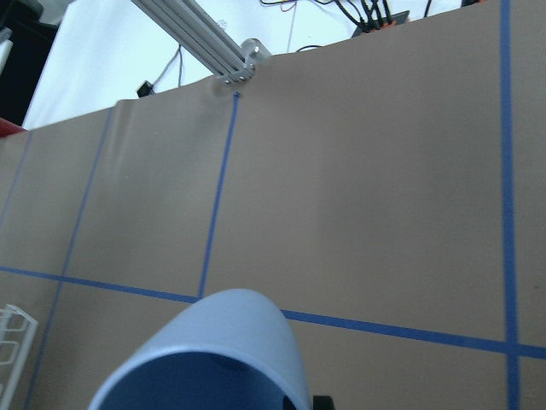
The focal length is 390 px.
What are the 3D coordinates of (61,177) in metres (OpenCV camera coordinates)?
(-0.471, -0.059, 0.877)

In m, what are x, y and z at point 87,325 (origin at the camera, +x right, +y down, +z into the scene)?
(-0.327, 0.215, 0.692)

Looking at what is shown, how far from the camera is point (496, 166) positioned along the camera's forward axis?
15.58 inches

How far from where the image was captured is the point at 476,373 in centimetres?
35.4

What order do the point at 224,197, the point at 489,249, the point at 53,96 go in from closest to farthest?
1. the point at 489,249
2. the point at 224,197
3. the point at 53,96

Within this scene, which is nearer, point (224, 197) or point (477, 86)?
point (477, 86)

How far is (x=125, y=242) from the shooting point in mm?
698

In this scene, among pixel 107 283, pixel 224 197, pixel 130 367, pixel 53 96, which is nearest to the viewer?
pixel 130 367

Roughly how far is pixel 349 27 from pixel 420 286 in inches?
19.93

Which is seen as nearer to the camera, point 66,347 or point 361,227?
point 361,227

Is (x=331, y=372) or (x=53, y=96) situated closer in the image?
(x=331, y=372)

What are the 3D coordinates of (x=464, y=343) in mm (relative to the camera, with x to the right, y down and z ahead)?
(179, 131, 367)

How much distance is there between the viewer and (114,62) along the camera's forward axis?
1153mm

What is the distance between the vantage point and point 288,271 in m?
0.51

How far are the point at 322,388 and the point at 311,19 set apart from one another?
68.0 centimetres

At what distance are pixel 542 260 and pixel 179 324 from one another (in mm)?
341

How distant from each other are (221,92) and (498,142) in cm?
43.1

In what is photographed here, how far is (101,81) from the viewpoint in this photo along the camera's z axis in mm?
1174

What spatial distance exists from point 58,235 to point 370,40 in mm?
710

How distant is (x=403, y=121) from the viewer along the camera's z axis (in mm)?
475

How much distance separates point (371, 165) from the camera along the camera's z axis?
48.3 centimetres

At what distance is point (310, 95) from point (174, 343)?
0.50 meters

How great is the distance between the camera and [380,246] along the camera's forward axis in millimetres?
445
